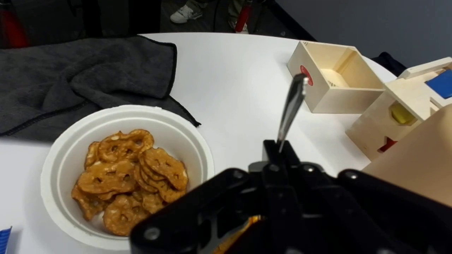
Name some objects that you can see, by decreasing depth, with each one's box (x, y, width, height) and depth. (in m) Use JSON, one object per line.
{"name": "white sneaker", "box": [170, 5, 32, 19], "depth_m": 1.918}
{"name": "open wooden box", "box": [287, 41, 96, 72], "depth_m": 0.547}
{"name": "dark gray cloth", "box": [0, 36, 200, 105], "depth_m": 0.317}
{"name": "wooden shape sorter box", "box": [346, 57, 106, 104], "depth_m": 0.314}
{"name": "pretzel crisp", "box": [98, 129, 56, 33], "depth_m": 0.287}
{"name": "pretzel crisp", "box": [143, 148, 45, 42], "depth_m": 0.279}
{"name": "pretzel crisp", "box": [84, 141, 16, 28], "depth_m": 0.270}
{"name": "pretzel crisp", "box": [77, 159, 59, 35], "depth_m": 0.260}
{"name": "pretzel crisp", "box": [142, 191, 25, 23], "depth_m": 0.260}
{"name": "pretzel crisp", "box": [96, 191, 23, 10], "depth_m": 0.250}
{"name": "pretzel crisp", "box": [103, 194, 46, 42], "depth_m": 0.248}
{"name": "pretzel crisp", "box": [71, 185, 37, 36], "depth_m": 0.248}
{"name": "white bowl", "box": [41, 105, 173, 145], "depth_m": 0.242}
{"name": "blue wrapper", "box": [0, 227, 12, 27], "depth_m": 0.225}
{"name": "beige cardboard object", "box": [363, 105, 89, 102], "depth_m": 0.196}

